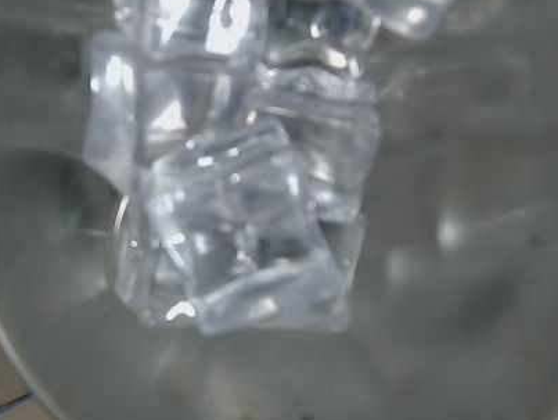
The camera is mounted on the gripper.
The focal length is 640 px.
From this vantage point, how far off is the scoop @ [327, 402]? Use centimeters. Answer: 16.7cm
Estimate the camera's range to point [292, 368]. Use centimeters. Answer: 17.8cm
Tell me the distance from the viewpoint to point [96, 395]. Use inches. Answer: 6.0in
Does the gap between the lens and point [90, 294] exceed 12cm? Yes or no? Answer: yes
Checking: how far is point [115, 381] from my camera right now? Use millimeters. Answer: 158mm
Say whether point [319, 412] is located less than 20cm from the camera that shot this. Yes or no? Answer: yes
